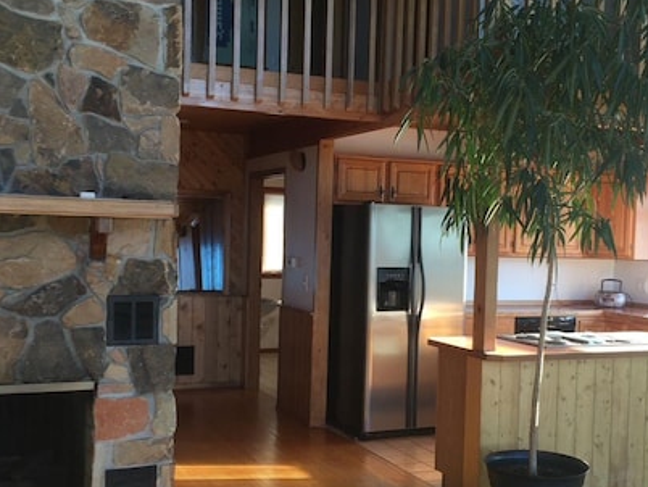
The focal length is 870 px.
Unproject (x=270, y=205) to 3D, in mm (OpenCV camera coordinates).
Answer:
(-633, -444, 10310)

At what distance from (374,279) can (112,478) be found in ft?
8.40

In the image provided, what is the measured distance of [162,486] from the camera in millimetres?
4088

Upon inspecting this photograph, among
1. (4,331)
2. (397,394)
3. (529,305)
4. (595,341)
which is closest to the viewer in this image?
(4,331)

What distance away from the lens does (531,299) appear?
7.65 m

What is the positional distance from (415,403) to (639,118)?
10.3 ft

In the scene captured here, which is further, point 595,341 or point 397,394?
point 397,394

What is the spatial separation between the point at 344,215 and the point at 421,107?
8.52 feet

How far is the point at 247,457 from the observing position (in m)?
5.46

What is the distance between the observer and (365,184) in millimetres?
6622

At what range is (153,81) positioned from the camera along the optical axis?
4.03m

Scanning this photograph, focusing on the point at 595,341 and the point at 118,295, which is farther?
the point at 595,341

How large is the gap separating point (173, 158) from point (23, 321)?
3.23 ft

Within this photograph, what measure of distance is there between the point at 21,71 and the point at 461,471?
9.55 feet

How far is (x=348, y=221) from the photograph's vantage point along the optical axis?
20.5ft

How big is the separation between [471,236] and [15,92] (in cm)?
213

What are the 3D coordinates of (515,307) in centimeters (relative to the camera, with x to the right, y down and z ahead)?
(159, 53, 719)

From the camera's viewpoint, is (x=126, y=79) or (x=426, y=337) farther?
(x=426, y=337)

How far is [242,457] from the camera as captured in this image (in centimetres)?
546

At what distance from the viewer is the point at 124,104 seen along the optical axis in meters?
3.99

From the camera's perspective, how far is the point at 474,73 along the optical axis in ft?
11.7

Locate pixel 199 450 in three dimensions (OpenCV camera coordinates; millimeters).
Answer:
(-801, 1330, 5586)

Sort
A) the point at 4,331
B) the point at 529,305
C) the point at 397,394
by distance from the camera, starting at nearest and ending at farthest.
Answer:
the point at 4,331 → the point at 397,394 → the point at 529,305
